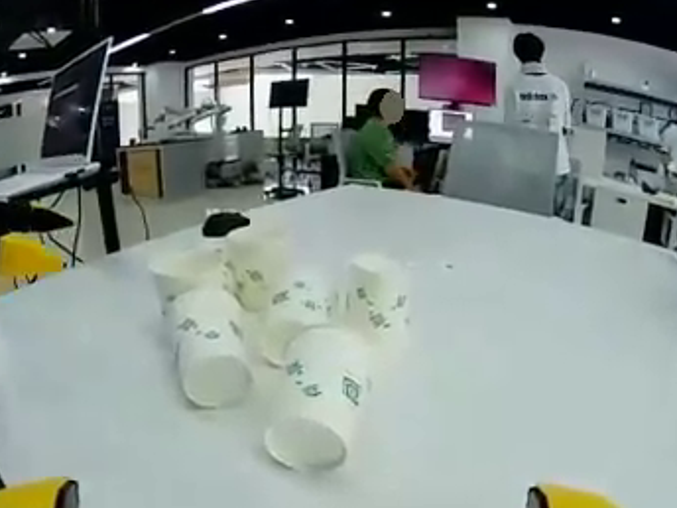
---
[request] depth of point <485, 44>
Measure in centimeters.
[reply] Depth: 460.9 cm.
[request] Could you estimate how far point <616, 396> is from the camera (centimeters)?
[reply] Around 31.6 cm.
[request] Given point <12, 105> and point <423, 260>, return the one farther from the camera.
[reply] Point <12, 105> is farther.
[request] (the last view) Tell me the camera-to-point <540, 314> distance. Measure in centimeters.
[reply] 48.4 cm.
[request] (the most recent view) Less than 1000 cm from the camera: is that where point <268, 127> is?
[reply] Yes
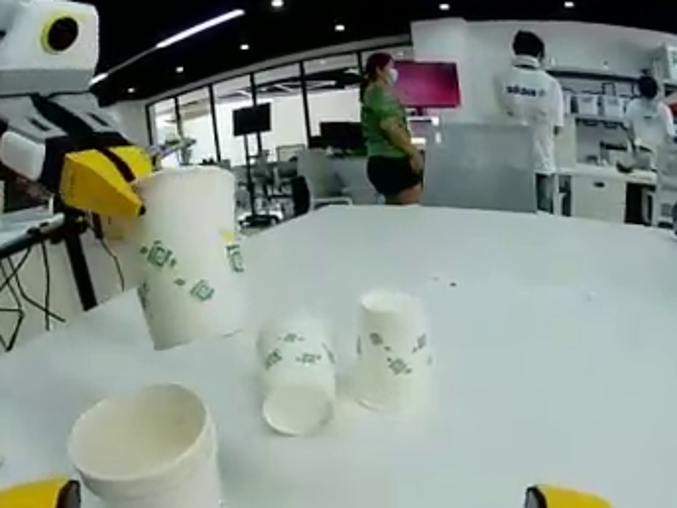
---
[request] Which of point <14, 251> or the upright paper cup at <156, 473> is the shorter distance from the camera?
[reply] The upright paper cup at <156, 473> is the nearer one.
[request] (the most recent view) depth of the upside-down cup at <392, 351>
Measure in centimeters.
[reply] Its depth is about 31.2 cm.
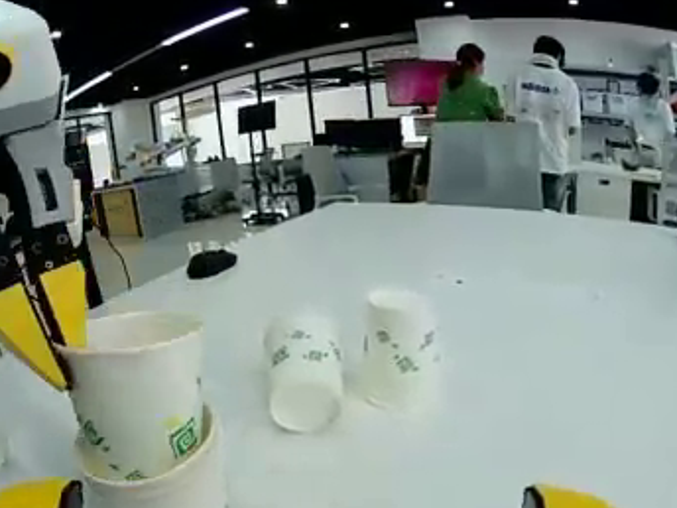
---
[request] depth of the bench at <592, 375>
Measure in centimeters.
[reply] It's about 33.1 cm away.
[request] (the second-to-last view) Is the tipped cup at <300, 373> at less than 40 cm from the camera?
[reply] Yes
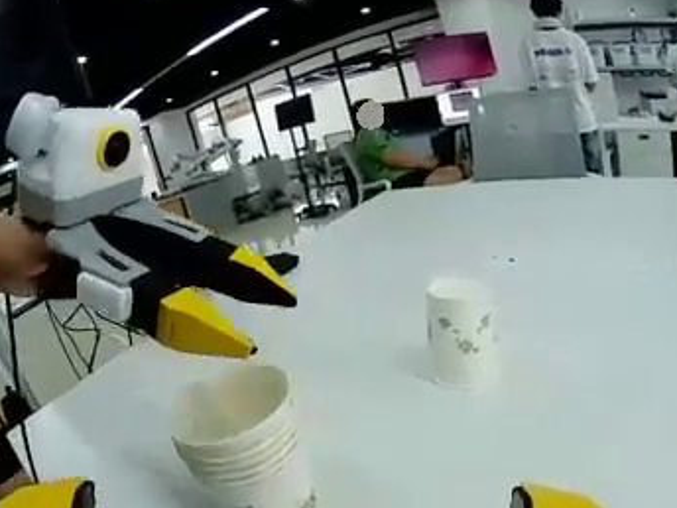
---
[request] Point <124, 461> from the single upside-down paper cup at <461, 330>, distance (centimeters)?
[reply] 34.3 cm
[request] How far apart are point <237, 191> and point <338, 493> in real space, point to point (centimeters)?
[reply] ~492.8 cm
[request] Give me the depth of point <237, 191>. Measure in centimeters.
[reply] It's about 494.0 cm away.
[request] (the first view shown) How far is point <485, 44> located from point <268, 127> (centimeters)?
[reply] 317.1 cm or so.
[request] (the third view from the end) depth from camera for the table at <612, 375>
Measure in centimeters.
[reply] Close to 32.9 cm.
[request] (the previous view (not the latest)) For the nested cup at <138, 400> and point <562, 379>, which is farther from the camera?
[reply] The farther one is point <562, 379>.
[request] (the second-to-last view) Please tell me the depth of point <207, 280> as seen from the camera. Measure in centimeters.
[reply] Looks like 67.8 cm.
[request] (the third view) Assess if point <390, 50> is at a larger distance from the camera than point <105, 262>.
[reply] Yes
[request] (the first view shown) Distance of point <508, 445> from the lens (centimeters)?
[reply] 26.8 cm, roughly.
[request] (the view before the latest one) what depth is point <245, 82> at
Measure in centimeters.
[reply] The camera is 544.2 cm from point <245, 82>.
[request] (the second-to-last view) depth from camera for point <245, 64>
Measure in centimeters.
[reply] Estimated at 541.6 cm.
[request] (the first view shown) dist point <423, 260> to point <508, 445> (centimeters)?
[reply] Best guess: 41.4 cm.
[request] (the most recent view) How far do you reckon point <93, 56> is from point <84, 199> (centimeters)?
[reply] Somewhere around 489.7 cm.
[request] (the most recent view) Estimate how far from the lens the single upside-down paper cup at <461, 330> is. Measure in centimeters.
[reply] Close to 33.6 cm.
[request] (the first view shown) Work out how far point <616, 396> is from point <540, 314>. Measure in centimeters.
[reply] Roughly 17.8 cm.
